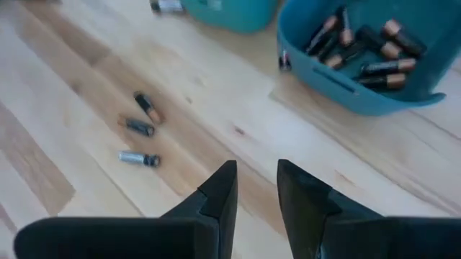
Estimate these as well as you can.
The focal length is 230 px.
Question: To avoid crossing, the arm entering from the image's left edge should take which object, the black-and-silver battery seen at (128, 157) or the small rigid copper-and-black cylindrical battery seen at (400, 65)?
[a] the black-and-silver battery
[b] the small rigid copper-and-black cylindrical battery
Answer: a

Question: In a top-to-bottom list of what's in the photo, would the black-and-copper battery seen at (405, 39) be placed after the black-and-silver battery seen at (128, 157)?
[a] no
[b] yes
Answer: a

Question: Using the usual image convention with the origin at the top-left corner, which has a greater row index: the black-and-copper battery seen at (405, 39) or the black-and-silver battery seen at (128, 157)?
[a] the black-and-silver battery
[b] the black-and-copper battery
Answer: a

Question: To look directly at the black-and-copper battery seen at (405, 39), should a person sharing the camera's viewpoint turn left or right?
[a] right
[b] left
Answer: a

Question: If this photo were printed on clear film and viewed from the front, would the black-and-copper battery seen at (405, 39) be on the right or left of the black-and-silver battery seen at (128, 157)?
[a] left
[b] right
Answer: b

